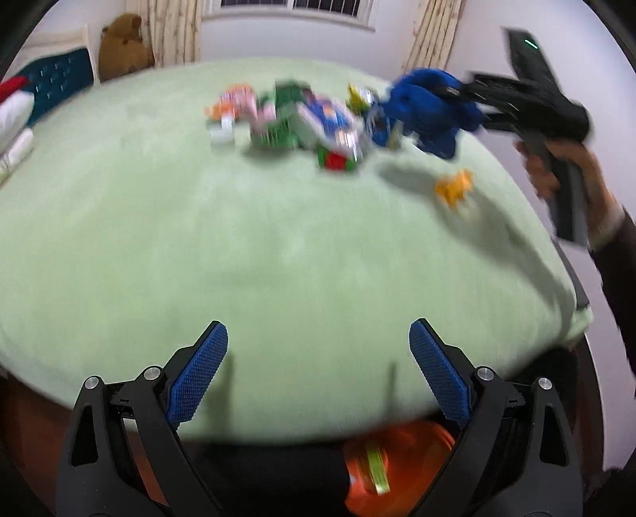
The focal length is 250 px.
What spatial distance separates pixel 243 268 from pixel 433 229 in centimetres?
18.3

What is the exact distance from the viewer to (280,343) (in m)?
0.144

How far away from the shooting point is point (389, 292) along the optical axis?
0.578ft

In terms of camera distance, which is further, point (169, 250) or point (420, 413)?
point (169, 250)

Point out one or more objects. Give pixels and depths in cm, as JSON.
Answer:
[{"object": "pale green fleece bedspread", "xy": [278, 247], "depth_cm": 18.7}]

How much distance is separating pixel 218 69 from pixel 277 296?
1137mm

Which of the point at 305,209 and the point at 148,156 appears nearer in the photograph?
the point at 305,209

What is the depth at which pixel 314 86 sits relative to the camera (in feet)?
1.973

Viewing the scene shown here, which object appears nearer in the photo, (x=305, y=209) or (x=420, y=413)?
(x=420, y=413)

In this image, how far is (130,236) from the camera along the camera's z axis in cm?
17.2

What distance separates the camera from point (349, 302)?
0.167 metres

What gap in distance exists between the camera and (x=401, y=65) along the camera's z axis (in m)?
1.701

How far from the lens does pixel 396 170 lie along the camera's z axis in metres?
0.301

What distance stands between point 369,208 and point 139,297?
0.708ft

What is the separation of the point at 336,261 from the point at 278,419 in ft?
0.390

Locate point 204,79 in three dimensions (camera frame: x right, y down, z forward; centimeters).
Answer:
(-40.6, -62.6, 62.4)

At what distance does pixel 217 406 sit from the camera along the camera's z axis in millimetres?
113

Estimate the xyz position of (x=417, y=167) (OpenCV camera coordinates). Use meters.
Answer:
(0.143, -0.132, 0.322)
